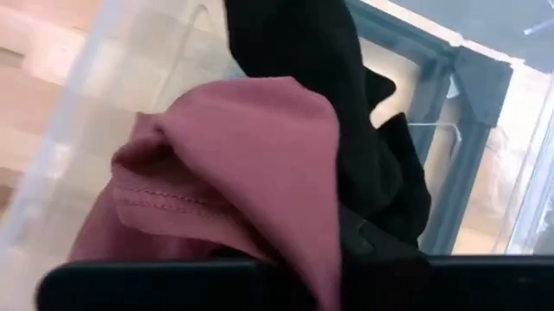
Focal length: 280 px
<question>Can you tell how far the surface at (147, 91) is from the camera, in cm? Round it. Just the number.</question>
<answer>24</answer>
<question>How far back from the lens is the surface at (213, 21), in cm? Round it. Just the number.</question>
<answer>25</answer>
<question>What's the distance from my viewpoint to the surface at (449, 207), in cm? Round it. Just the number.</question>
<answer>28</answer>
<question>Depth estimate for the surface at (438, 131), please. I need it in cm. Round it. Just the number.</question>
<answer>28</answer>
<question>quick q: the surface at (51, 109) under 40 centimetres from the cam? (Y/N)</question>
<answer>Y</answer>
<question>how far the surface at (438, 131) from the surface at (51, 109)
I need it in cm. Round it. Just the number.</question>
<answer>35</answer>
